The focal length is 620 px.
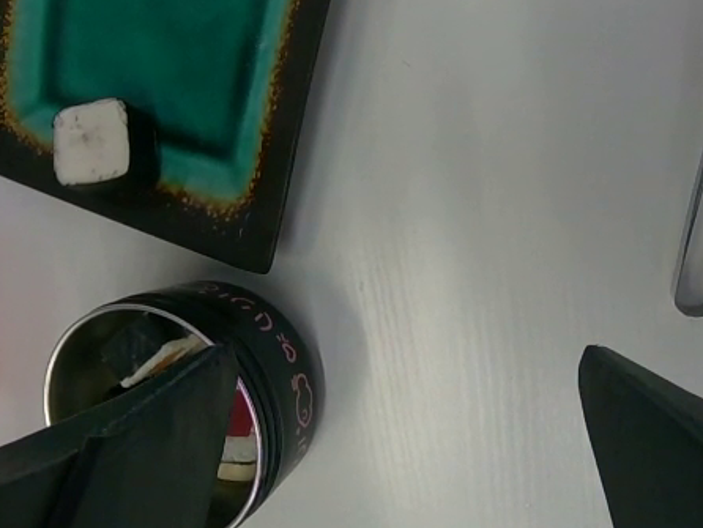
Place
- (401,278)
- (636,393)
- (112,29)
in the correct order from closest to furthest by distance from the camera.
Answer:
1. (636,393)
2. (401,278)
3. (112,29)

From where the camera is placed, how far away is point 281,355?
11.41 inches

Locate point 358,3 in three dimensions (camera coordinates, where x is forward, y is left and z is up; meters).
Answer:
(0.282, -0.004, 0.117)

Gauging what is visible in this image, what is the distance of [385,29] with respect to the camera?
0.279m

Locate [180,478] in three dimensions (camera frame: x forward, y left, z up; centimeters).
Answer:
(11.7, 3.2, -4.0)

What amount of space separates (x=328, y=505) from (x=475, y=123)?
211 mm

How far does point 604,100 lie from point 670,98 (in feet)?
0.084

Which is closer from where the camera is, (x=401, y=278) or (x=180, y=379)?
(x=180, y=379)

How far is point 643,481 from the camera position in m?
0.104

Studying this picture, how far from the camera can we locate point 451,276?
285mm

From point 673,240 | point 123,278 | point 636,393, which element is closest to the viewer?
point 636,393

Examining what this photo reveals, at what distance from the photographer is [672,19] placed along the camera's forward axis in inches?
9.20

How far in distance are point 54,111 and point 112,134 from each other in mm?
67

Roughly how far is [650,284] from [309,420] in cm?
17.0

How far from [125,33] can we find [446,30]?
0.537 ft

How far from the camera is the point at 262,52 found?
290 millimetres

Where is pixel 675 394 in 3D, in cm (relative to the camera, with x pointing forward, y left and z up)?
(10.4, -5.7, -2.3)

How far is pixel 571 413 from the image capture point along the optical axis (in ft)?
0.894

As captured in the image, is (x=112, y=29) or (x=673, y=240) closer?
(x=673, y=240)

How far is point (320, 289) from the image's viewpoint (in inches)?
12.28

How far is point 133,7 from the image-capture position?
1.043ft

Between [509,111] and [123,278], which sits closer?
[509,111]

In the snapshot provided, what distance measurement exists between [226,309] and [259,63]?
11.4cm
